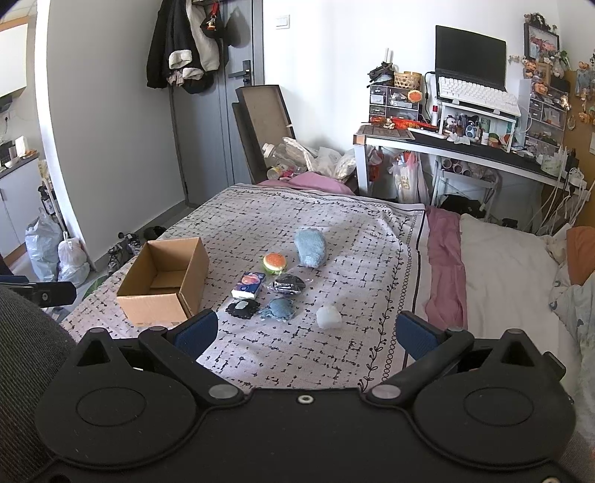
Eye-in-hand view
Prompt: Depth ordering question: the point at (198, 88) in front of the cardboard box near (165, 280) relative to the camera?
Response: no

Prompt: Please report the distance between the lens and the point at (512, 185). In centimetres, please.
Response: 109.8 cm

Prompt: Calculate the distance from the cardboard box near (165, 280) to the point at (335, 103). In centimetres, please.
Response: 115.8 cm

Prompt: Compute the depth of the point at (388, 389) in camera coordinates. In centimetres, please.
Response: 5.6 cm

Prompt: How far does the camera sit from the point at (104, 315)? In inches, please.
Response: 20.5 in

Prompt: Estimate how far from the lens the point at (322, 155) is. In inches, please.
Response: 48.7 in

